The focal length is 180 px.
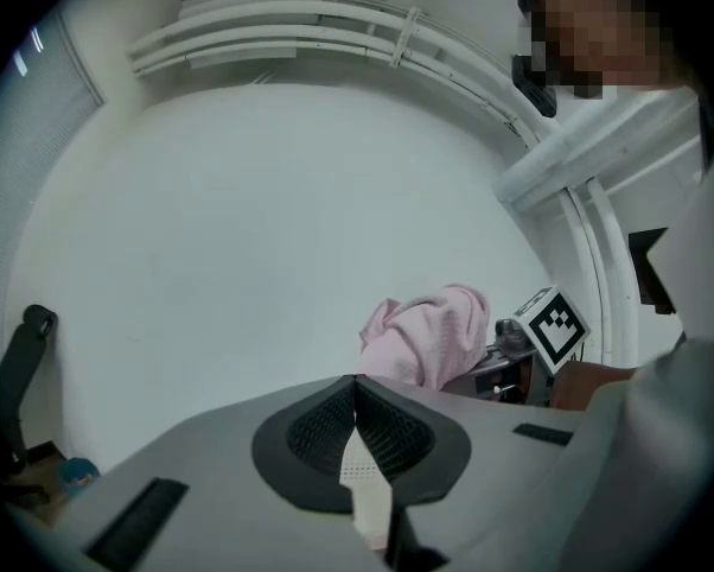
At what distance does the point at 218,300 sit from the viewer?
441 mm

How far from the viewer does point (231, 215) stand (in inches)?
19.51

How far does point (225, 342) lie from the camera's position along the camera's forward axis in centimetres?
42.4

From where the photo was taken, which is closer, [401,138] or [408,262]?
[408,262]

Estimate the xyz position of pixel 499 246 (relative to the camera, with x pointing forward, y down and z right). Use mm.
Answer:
(756, -201, 718)

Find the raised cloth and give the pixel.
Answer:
[431, 339]

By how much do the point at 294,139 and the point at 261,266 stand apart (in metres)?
0.58

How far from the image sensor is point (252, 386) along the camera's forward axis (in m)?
0.42

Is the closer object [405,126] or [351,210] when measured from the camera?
[351,210]

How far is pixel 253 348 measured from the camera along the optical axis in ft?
1.44

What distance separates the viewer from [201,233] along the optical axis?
1.510 feet

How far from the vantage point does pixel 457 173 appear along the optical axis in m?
0.79

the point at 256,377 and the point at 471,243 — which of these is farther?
the point at 471,243

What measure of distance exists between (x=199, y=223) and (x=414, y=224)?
0.76 m

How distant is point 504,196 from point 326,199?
104.7 cm

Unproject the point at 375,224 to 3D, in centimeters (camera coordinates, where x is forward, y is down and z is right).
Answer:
(60.2, -21.3, 6.4)

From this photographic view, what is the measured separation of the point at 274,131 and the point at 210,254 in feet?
2.01

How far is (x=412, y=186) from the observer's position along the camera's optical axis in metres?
0.69
